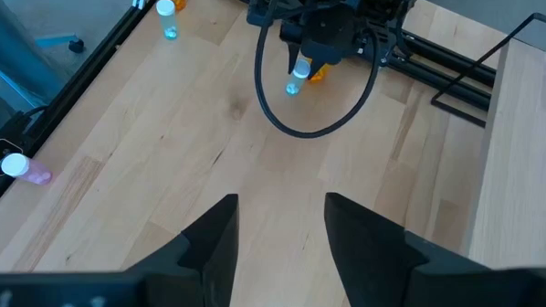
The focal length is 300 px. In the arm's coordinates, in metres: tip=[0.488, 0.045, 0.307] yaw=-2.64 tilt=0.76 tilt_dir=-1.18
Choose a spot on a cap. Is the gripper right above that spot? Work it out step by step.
Cap: at (301, 71)
Where the gripper would land: (237, 260)
Error right in the picture ≈ 0.081 m
Error up in the picture ≈ 0.254 m
Picture right, in the arm's axes = (cos(yaw), sin(yaw)) = (cos(-2.64), sin(-2.64)) = (-0.877, -0.481)
Picture up, in the arm's axes = (-sin(yaw), cos(yaw)) = (0.481, -0.877)
Move = error right × picture right + error up × picture up = 0.081 × (-0.877, -0.481) + 0.254 × (0.481, -0.877) = (0.051, -0.262) m
Goal = tip + move = (0.488, 0.045) + (0.051, -0.262) = (0.539, -0.217) m
Length of the move = √(0.051² + (-0.262)²) = 0.267 m
Lined up (within 0.02 m)? 0.267 ≥ 0.02, so no
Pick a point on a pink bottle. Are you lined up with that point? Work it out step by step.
Pink bottle: at (21, 167)
Where the gripper would land: (237, 260)
Error right in the picture ≈ -0.266 m
Error up in the picture ≈ 0.097 m
Picture right, in the arm's axes = (cos(yaw), sin(yaw)) = (cos(-2.64), sin(-2.64)) = (-0.877, -0.481)
Picture up, in the arm's axes = (-sin(yaw), cos(yaw)) = (0.481, -0.877)
Move = error right × picture right + error up × picture up = -0.266 × (-0.877, -0.481) + 0.097 × (0.481, -0.877) = (0.280, 0.043) m
Goal = tip + move = (0.488, 0.045) + (0.280, 0.043) = (0.768, 0.088) m
Length of the move = √(0.280² + 0.043²) = 0.283 m
Lined up (within 0.02 m)? 0.283 ≥ 0.02, so no
